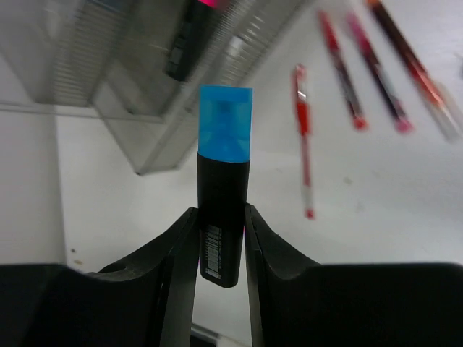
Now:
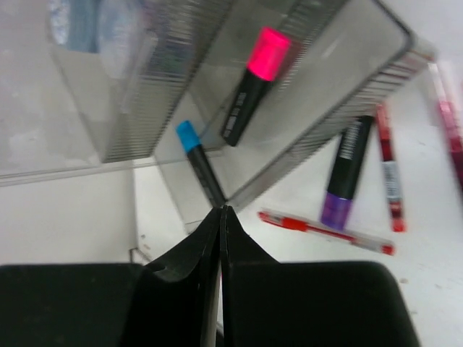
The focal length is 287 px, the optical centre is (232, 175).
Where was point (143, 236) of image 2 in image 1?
[73, 250]
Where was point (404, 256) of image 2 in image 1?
[343, 156]
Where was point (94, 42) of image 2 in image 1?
out of view
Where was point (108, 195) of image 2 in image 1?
[27, 207]
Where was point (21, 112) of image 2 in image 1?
out of view
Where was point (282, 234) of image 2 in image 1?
hidden
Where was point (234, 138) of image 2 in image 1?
[180, 70]
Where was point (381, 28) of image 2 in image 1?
out of view
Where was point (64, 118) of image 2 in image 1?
out of view
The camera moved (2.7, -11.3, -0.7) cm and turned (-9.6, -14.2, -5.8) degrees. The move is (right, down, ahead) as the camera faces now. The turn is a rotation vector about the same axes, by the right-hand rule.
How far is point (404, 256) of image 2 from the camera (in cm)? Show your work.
Match in image 1: (343, 156)
Lens distortion: small
Corrected for the turn = (343, 156) rotated by (9.6, 14.2, 5.8) degrees = (444, 118)
Shift in y = 118 − 256 = -138 px
Pixels from centre = 118 − 175 = -57 px
Depth = (focal length × move down − pixels from centre × move ahead) / shift = (287 × (-11.3) − (-57) × (-0.7)) / (-138) = (-3243.1 − 39.9) / (-138) = -3283 / (-138) = 23.8 cm
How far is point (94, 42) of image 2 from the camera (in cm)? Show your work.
Match in image 1: out of view, so can't triangulate
Depth ≈ 23.2 cm
